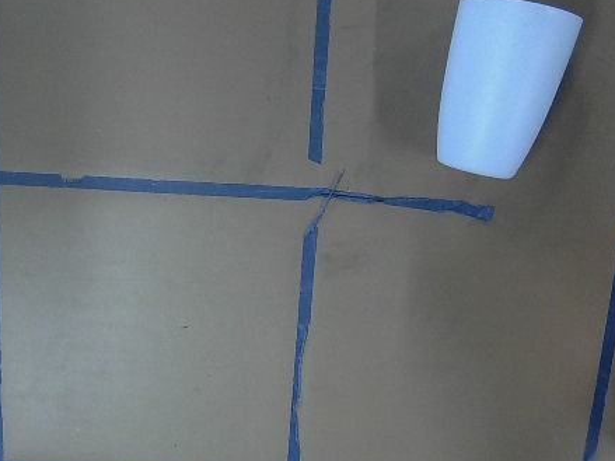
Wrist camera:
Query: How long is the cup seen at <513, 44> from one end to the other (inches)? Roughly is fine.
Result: 4
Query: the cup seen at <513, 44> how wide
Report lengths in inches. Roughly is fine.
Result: 3
